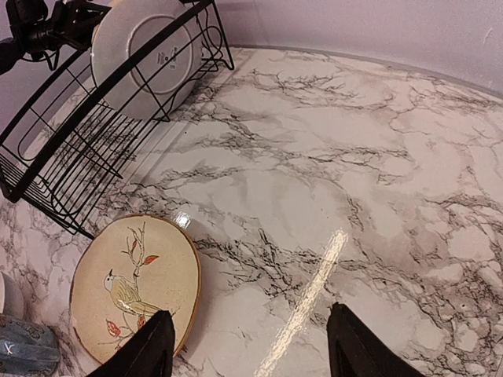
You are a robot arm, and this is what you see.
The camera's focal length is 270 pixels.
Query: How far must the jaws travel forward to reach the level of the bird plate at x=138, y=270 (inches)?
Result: The bird plate at x=138, y=270 is 6.4 in ahead.
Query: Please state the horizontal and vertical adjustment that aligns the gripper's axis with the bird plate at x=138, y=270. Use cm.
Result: Move 13.1 cm left and 13.7 cm down.
